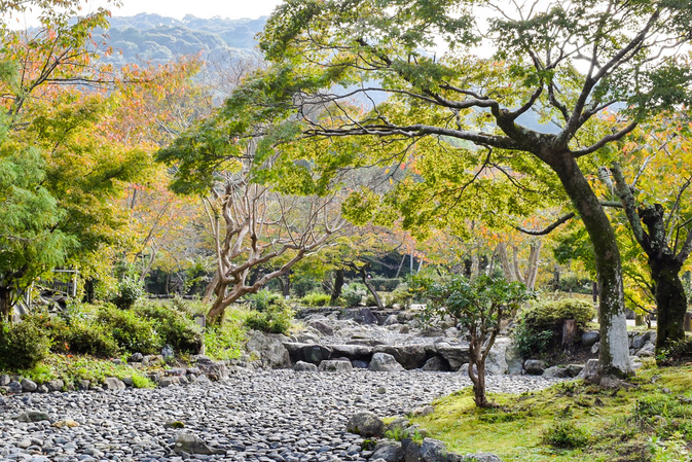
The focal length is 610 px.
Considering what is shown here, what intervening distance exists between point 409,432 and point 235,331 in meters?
10.1

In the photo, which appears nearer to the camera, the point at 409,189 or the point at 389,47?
the point at 389,47

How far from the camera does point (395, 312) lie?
27521 millimetres

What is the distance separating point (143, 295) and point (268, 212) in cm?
809

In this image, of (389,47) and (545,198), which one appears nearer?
(389,47)

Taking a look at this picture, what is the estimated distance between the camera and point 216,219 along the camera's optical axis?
16.0 metres

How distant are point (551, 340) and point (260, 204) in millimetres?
9063

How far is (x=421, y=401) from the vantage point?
9438mm

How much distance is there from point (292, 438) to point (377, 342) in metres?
10.0

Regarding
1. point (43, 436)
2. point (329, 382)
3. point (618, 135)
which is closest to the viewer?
point (43, 436)

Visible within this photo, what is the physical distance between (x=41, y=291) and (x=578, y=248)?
1373 centimetres

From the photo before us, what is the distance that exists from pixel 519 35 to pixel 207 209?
11.3 m

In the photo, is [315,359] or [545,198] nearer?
[545,198]

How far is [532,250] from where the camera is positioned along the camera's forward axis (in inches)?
822

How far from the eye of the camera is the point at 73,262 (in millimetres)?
10228

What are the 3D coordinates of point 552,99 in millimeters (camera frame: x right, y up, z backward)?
(2847, 1812, -8564)

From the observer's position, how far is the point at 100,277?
1192 cm

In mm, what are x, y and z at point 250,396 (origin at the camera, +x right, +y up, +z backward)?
(-1661, -2872, -10345)

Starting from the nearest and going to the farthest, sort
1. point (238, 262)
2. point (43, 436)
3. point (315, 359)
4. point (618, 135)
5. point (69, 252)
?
1. point (43, 436)
2. point (618, 135)
3. point (69, 252)
4. point (315, 359)
5. point (238, 262)

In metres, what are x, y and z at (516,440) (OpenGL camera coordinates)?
(1.63, -2.01, -5.81)

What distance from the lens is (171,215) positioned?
19.0m

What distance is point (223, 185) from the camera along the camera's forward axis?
53.0ft

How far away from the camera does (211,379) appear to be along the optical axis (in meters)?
12.1
